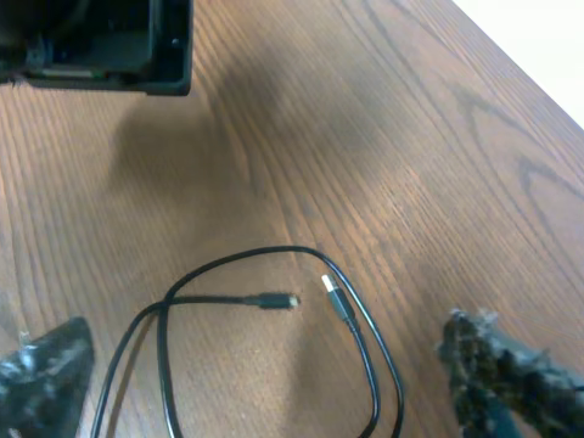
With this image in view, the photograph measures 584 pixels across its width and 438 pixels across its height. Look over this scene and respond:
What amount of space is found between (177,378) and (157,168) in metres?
0.160

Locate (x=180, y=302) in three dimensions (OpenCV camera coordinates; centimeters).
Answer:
(-7.7, 5.8, 26.8)

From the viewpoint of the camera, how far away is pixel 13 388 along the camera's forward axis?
6.1 cm

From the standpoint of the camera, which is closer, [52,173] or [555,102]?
[52,173]

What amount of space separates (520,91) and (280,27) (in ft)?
0.867

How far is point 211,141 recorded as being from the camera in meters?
0.332

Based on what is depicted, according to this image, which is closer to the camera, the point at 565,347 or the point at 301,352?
the point at 301,352

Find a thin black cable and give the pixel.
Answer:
(365, 353)

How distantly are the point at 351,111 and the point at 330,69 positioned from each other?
5.4 centimetres

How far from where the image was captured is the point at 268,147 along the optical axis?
1.116 ft

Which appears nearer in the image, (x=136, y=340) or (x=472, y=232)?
(x=136, y=340)

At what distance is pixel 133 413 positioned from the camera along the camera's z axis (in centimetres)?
23.3

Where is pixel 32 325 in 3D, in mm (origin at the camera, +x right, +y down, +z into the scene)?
(-169, 69, 242)

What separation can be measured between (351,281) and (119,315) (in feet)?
0.545

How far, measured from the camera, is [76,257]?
0.875 feet

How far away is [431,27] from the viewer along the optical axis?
46.1 centimetres

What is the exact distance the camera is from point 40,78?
0.154 metres

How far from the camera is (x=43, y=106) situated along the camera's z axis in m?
0.314
